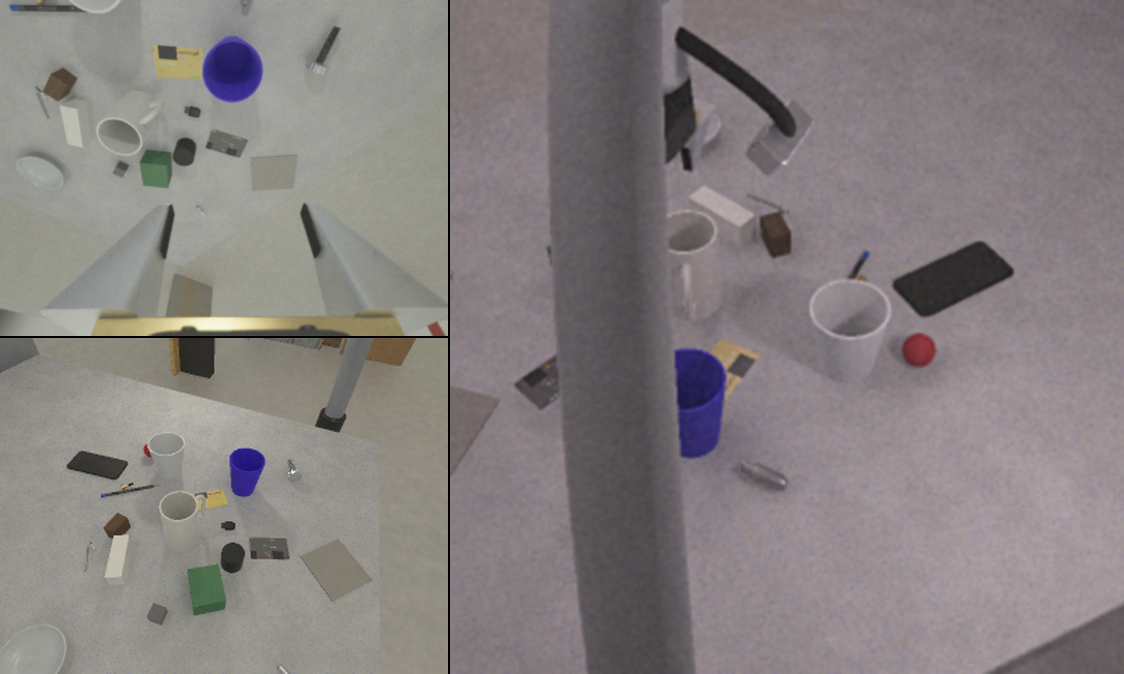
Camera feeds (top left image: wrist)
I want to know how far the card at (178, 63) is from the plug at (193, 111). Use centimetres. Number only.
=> 9.2
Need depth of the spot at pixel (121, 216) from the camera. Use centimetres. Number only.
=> 69.2
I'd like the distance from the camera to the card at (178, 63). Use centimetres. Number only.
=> 40.4
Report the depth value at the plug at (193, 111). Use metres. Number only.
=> 0.454
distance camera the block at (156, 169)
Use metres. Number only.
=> 0.500
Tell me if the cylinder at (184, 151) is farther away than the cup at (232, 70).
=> Yes
